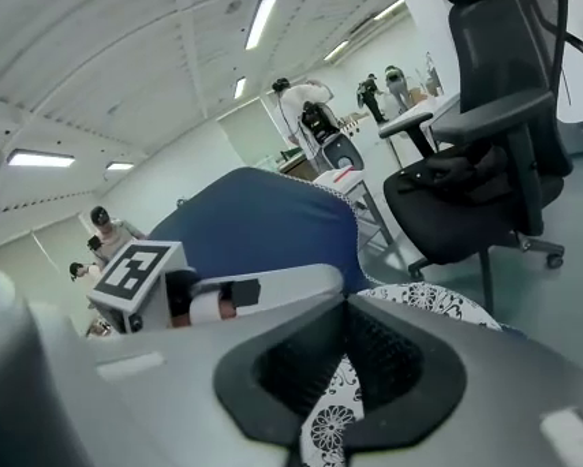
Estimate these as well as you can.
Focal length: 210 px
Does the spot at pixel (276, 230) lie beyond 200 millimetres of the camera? Yep.
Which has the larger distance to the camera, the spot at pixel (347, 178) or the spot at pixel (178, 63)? The spot at pixel (178, 63).
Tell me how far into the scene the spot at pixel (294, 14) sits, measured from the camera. 2193 millimetres.
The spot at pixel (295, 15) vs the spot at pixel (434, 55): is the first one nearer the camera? Nope.
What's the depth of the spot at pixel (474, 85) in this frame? 388 millimetres.
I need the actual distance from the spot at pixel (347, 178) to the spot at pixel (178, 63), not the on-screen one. 3016 millimetres.
